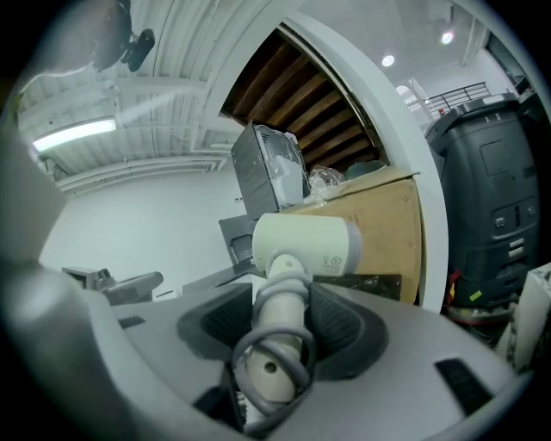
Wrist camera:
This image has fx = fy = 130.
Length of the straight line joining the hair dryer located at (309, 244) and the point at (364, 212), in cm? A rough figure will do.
27 cm
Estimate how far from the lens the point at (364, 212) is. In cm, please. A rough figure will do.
31 cm
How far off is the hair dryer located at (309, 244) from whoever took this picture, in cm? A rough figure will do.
12 cm
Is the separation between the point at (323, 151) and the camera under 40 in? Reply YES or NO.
NO
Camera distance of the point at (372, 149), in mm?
1700 mm
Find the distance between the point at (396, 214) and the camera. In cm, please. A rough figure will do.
25 cm
